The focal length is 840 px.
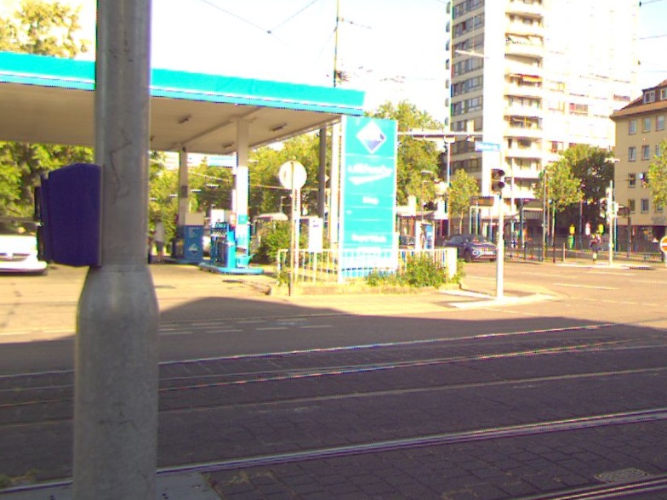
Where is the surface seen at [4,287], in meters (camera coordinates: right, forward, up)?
(-6.44, 18.26, -0.71)

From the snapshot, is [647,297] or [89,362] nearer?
[89,362]

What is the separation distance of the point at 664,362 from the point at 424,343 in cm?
276

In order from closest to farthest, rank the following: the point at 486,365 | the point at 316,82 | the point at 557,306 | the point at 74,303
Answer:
1. the point at 486,365
2. the point at 557,306
3. the point at 74,303
4. the point at 316,82

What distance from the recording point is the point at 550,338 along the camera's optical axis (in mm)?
10099

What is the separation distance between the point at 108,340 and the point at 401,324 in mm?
3891

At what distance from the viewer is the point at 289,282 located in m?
18.3

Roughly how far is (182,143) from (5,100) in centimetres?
946

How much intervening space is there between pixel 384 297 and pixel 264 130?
1580 cm

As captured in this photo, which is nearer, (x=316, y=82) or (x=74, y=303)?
(x=74, y=303)

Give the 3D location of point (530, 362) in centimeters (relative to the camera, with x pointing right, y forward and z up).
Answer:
(202, 845, -112)

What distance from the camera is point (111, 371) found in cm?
820

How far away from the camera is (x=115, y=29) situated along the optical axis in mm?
1772

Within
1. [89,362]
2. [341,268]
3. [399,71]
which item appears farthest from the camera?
[399,71]

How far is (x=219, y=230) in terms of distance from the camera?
26.9m

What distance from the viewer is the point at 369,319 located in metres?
13.1

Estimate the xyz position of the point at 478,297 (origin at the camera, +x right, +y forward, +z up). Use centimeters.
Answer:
(304, 1735, -96)

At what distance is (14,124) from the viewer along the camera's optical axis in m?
33.0

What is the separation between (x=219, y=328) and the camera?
12.2m

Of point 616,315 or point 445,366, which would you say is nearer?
point 445,366

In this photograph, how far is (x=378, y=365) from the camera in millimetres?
8164

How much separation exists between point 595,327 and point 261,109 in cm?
1681

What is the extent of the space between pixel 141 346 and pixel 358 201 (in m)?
10.4
